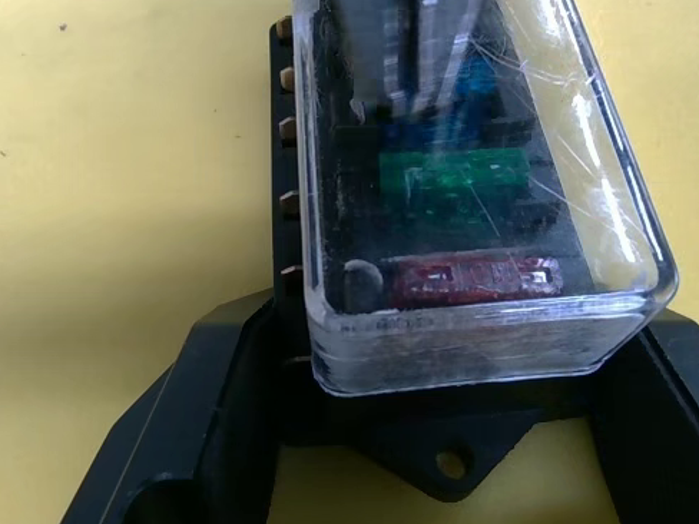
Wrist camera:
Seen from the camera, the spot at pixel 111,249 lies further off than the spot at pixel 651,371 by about 4 centimetres.
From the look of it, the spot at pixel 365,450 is 8 centimetres from the camera.
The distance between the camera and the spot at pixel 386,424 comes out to 8 centimetres.
